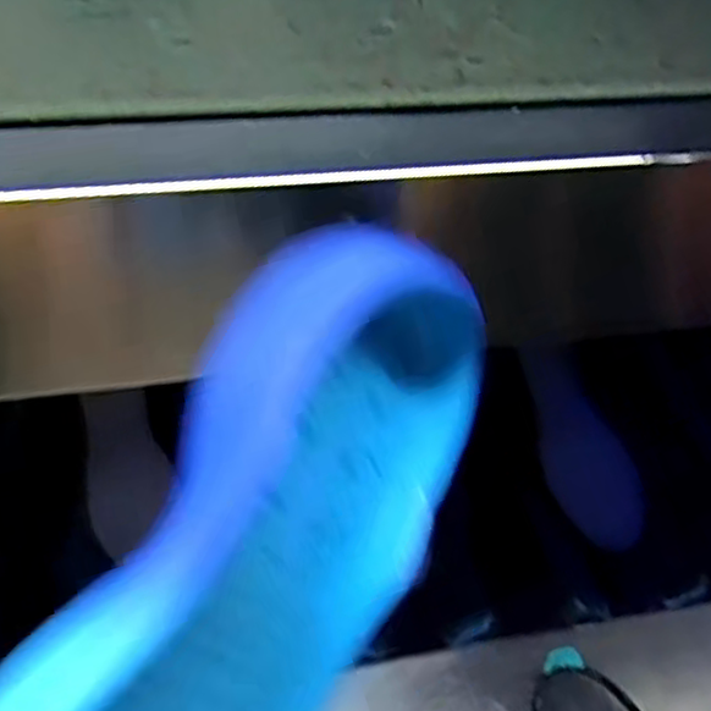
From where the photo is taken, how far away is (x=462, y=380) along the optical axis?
0.925 ft

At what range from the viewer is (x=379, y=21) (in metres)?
0.398

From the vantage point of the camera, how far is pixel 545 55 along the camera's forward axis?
38.5 centimetres

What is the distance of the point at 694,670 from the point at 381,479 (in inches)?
17.85

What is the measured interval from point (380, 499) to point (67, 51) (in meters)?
0.229

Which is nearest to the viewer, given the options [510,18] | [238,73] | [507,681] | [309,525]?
[309,525]

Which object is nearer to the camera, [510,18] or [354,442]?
[354,442]

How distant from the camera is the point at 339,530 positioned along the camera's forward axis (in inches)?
10.60

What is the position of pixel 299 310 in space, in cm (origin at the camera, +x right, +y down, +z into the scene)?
(-1.6, -1.3, 24.2)

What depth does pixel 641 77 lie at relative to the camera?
369 mm

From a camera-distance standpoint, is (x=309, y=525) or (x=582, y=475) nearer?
(x=309, y=525)

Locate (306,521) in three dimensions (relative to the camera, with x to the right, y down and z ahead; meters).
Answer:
(-0.015, 0.050, 0.262)

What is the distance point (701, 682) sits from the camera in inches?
24.28

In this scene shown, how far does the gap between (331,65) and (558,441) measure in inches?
20.82

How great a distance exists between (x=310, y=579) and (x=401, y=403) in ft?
0.207

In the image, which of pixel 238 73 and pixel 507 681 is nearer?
pixel 238 73

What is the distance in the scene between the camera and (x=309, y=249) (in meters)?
0.257

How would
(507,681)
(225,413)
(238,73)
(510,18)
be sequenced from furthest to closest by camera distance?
(507,681), (510,18), (238,73), (225,413)

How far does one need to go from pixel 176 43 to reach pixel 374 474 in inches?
8.40

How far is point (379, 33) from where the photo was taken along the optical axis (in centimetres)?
38.8

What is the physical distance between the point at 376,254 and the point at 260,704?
14.0 centimetres

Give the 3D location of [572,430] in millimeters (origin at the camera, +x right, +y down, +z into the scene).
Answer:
(203, 70, 790)

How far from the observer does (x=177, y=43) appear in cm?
36.5
